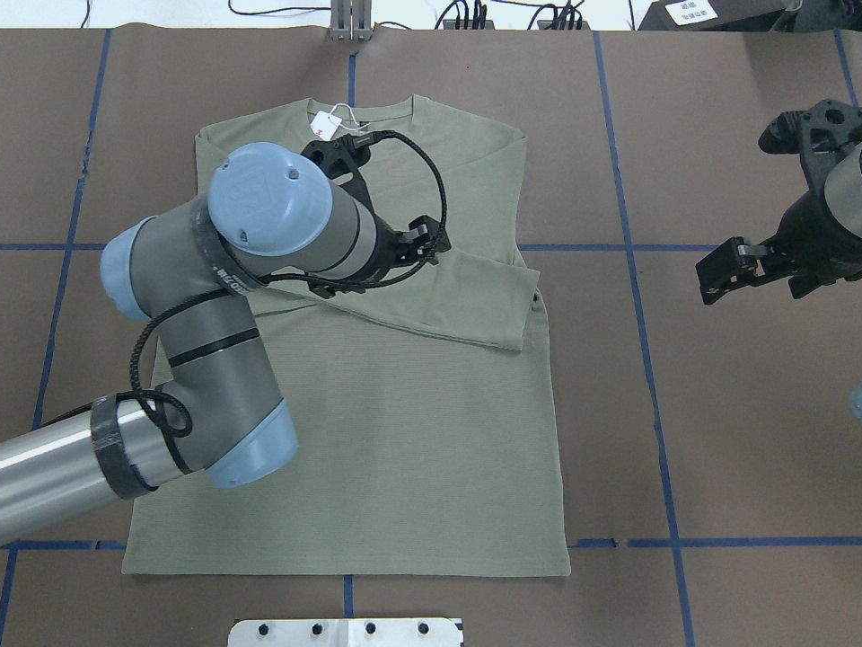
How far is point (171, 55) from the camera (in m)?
1.02
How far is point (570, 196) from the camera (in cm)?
93.4
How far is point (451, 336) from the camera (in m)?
0.85
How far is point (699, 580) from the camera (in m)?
0.74
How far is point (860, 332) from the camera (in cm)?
86.0
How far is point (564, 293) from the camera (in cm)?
87.9
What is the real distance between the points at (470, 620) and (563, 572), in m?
0.12
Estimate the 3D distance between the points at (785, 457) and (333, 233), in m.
0.69
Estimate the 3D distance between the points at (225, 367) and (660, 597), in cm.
59.8
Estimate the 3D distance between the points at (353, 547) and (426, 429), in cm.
17.0
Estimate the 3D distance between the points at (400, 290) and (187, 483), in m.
0.37
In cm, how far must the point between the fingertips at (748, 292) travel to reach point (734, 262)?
11.7
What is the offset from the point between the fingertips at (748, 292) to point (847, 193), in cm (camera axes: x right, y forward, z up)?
-3.9, -18.2, 6.3
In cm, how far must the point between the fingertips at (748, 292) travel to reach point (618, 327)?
22.7
